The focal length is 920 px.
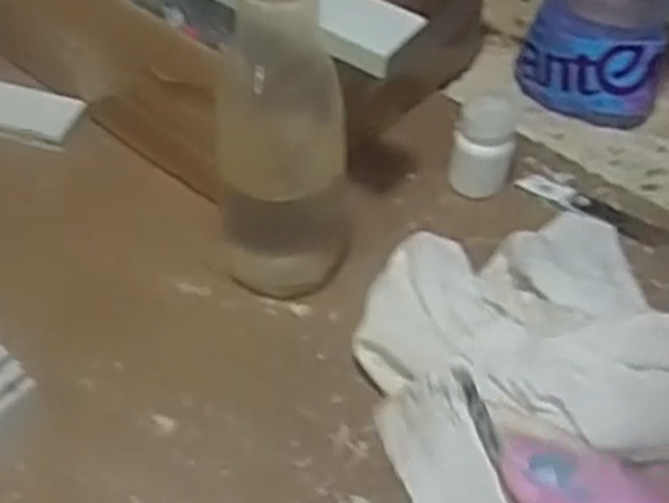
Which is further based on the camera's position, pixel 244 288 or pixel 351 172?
pixel 351 172

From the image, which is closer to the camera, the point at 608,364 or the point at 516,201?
the point at 608,364

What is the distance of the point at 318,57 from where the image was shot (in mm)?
466

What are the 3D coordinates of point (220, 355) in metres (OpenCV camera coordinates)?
(-0.068, 0.062, 0.544)

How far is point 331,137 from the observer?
506mm

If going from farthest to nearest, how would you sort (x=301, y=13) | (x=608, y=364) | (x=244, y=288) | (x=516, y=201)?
(x=516, y=201)
(x=244, y=288)
(x=608, y=364)
(x=301, y=13)

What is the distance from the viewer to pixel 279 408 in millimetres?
522

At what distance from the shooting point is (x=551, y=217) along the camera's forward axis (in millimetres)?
632

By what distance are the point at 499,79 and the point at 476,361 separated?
310mm

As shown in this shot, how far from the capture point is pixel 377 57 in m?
0.514

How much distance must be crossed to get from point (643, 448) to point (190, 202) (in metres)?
0.313

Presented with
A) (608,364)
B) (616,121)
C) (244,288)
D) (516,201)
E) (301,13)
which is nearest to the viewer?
(301,13)

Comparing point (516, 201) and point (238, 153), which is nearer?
point (238, 153)

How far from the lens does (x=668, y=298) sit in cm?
59.5

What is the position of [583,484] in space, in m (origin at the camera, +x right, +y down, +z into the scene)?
(0.085, 0.081, 0.323)

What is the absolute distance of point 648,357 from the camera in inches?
20.17

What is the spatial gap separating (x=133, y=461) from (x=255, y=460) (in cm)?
6.8

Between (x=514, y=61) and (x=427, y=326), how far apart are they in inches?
12.24

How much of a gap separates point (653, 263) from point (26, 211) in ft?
1.348

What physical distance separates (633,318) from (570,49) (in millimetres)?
235

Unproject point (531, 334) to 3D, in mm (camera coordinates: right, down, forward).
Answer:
(108, 46, 522)

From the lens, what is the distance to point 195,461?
1.637ft

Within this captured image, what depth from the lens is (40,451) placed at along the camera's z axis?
497 millimetres
